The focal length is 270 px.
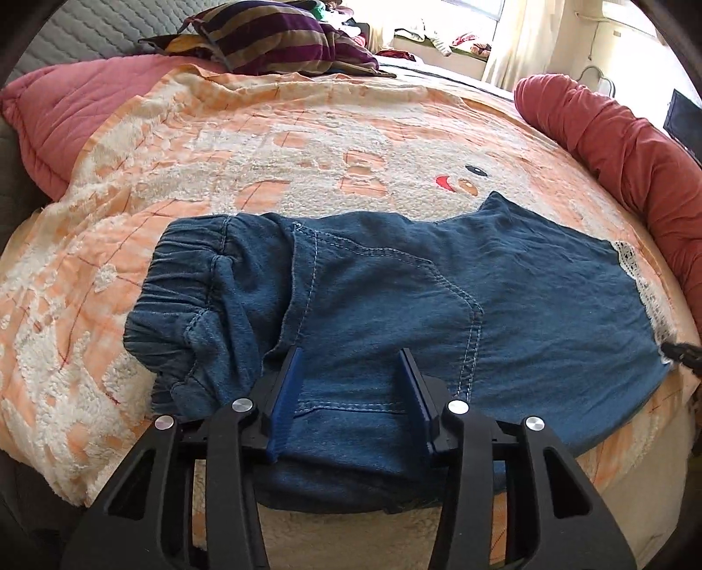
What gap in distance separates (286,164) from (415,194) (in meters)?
0.141

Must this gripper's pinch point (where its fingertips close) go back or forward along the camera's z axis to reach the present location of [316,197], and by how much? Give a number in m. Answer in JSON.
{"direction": "forward", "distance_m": 0.099}

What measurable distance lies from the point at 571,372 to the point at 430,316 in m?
0.118

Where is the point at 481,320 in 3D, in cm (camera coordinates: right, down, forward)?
(7.7, 1.8, 14.3)

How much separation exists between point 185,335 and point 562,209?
46.5 centimetres

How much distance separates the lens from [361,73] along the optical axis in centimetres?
61.9

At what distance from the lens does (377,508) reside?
0.260 feet

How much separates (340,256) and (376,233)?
0.116 feet

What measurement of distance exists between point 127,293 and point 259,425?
14.6 cm

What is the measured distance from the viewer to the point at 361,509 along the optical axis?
0.253 feet

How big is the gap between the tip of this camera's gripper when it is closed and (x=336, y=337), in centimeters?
1.7

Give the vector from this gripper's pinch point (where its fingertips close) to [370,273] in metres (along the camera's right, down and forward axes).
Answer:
(0.012, -0.043, 0.014)

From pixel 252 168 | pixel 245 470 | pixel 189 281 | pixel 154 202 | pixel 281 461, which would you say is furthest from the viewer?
pixel 252 168

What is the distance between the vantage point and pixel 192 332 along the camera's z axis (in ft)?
0.280

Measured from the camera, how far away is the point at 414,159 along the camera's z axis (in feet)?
0.995

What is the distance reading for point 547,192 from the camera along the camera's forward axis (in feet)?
1.071

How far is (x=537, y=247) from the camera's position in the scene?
0.202m

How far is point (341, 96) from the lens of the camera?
415 millimetres

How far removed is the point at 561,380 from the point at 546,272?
0.096 metres

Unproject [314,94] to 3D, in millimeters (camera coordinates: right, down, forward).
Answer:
(-62, -360, 402)

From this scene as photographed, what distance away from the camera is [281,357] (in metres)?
0.108

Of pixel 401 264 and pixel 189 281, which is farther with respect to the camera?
pixel 401 264

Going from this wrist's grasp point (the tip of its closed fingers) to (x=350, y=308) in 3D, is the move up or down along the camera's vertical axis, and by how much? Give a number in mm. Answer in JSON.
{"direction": "up", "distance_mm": 25}

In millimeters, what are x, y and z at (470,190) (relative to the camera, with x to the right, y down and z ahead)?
(139, -112, 271)

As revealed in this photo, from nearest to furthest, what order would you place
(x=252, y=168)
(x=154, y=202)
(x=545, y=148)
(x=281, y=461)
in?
(x=281, y=461)
(x=154, y=202)
(x=252, y=168)
(x=545, y=148)

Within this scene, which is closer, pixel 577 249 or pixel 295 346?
pixel 295 346

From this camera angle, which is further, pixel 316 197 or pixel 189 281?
pixel 316 197
